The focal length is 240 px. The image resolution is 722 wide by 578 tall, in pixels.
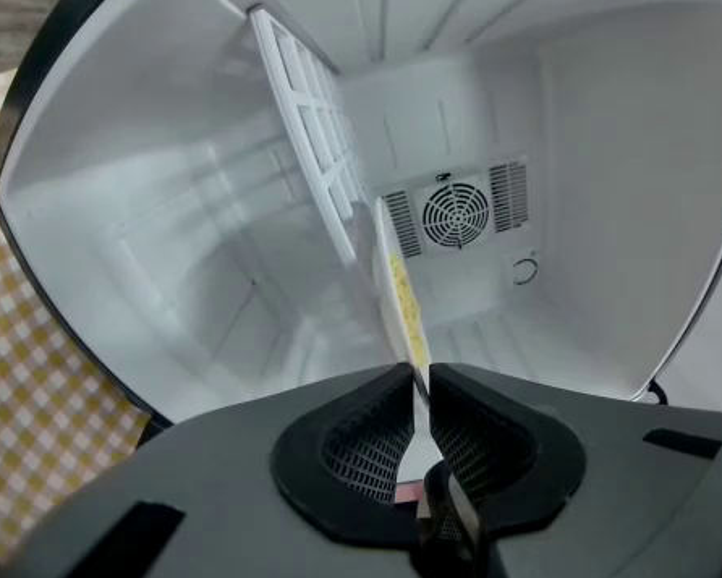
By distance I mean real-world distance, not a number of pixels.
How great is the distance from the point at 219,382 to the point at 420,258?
253 mm

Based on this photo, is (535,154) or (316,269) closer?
(535,154)

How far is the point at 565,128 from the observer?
0.511 feet

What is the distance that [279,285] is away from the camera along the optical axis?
33.5 centimetres

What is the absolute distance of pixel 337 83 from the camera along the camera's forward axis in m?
0.177

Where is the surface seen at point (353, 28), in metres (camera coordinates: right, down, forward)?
(-0.011, -0.127, 0.083)

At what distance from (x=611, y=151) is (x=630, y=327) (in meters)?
0.179

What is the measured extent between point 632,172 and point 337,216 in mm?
225

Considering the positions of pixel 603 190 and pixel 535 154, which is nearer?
pixel 603 190

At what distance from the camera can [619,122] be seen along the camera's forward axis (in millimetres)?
93

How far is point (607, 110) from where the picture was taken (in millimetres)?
98

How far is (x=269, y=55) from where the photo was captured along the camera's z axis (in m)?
0.061

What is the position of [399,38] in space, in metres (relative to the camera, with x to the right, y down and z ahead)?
(0.016, -0.159, 0.107)

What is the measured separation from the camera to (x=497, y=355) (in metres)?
0.288

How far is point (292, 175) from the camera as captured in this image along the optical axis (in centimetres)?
24.7

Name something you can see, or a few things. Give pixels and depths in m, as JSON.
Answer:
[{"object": "round fan vent", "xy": [455, 212], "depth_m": 0.250}]

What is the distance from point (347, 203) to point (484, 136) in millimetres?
192

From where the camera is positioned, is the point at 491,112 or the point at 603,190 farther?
the point at 491,112
